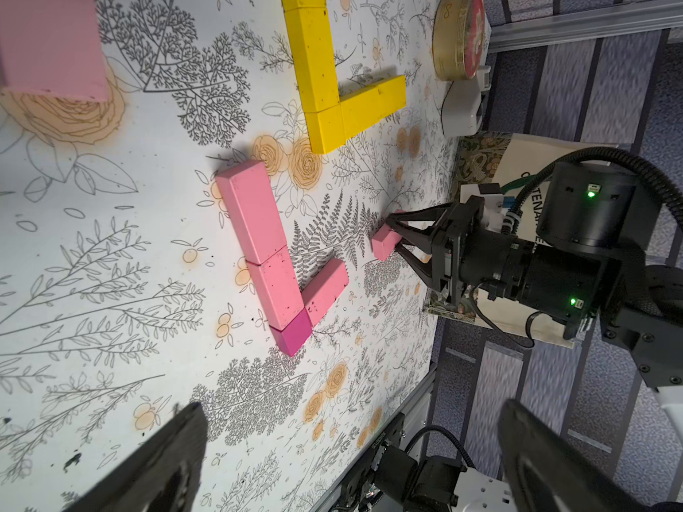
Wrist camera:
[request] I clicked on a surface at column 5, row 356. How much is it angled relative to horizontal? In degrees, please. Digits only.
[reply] 0
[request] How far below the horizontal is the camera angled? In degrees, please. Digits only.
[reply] 34
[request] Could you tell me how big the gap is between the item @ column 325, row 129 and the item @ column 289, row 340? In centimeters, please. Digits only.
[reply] 12
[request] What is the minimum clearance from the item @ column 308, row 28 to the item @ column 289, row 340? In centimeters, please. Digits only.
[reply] 15
